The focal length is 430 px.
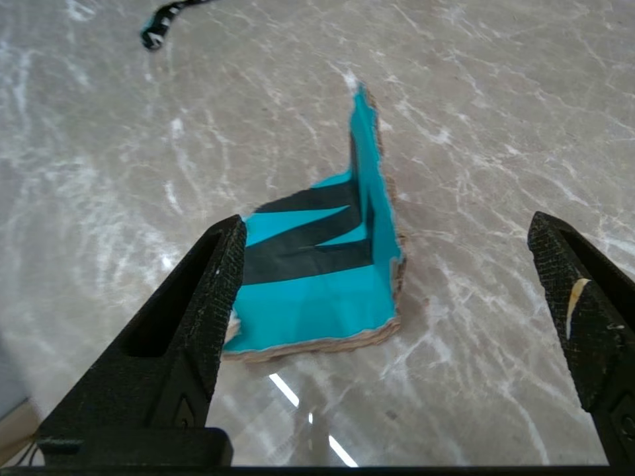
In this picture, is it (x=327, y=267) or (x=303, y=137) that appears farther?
(x=303, y=137)

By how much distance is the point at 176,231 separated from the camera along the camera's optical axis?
0.206 meters

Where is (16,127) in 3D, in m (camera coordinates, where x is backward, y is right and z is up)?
(-0.268, -0.179, 0.066)

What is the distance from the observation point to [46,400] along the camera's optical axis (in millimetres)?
175

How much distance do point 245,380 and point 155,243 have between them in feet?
0.268

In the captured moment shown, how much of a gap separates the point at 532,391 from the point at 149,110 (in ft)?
0.802

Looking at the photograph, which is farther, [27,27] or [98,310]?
[27,27]

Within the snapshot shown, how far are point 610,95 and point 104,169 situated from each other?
0.885 ft

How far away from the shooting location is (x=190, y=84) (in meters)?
0.265

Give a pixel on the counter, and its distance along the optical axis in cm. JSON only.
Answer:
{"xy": [555, 99], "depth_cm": 21.2}

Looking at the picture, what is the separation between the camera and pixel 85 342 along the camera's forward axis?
0.183 m

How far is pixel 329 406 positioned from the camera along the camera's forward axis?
0.152m

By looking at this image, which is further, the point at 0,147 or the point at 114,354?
the point at 0,147

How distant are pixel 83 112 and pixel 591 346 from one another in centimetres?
28.7

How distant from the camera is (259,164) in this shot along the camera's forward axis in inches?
8.69

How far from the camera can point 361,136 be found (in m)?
0.150

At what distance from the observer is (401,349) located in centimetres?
15.8

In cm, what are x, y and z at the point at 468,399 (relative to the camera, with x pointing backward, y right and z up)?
(-14.5, 5.3, -5.7)
